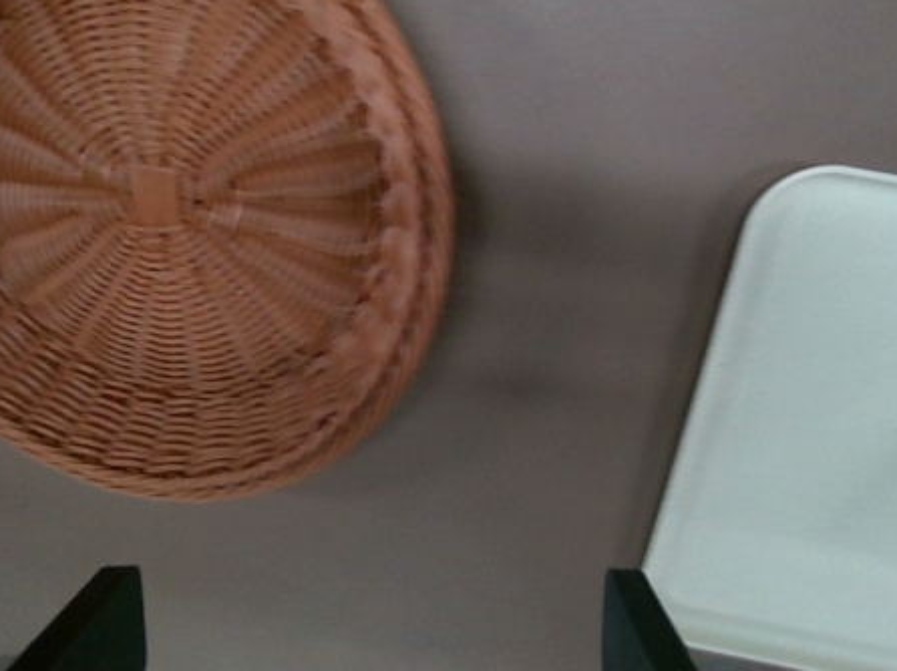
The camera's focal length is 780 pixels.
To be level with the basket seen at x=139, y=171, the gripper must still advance 23.3 centimetres.
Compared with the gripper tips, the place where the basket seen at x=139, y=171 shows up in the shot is higher.
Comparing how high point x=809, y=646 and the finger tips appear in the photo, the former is lower.
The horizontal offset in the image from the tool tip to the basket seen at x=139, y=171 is 13.1 centimetres left.
